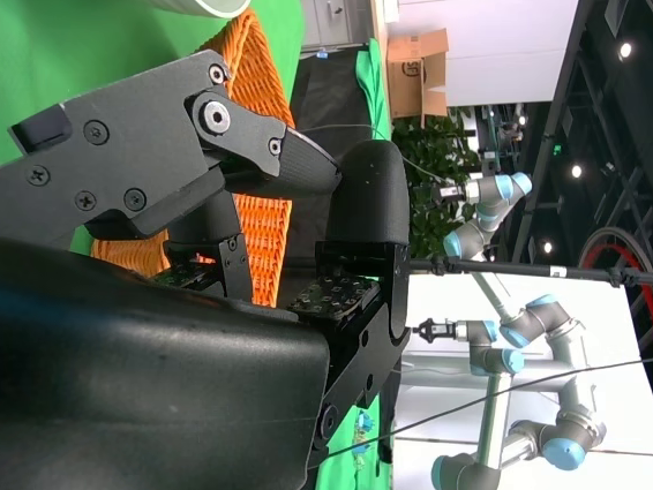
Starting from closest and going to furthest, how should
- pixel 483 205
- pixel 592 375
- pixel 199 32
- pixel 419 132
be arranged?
pixel 199 32 < pixel 483 205 < pixel 592 375 < pixel 419 132

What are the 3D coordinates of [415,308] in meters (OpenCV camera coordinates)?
(0.412, 0.292, 2.071)

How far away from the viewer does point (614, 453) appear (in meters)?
1.58

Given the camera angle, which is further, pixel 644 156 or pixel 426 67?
pixel 644 156

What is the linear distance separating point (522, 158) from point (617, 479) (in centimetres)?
452.3

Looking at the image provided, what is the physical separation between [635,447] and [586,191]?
161.54 inches

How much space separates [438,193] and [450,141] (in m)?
3.55

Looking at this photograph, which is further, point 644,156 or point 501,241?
point 501,241

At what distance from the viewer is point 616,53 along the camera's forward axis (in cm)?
386.3

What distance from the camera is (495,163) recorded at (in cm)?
554.8

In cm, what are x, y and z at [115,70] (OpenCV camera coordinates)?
(-16.3, -13.5, 34.4)

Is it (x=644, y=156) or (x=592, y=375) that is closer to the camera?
(x=592, y=375)

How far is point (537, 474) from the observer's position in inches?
63.55

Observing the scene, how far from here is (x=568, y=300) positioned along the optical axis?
2.02 m

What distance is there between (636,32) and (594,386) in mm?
3483

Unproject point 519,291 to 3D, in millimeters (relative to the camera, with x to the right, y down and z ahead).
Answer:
(904, 216, 2083)

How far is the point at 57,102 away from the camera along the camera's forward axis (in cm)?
28.7

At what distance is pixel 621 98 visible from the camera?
3.90 meters

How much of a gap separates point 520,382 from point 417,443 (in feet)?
1.56

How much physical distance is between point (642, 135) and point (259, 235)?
4.29 meters

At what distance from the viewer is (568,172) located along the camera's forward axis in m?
5.04

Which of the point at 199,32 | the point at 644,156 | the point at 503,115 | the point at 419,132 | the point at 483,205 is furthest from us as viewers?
the point at 503,115

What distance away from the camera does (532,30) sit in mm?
2285
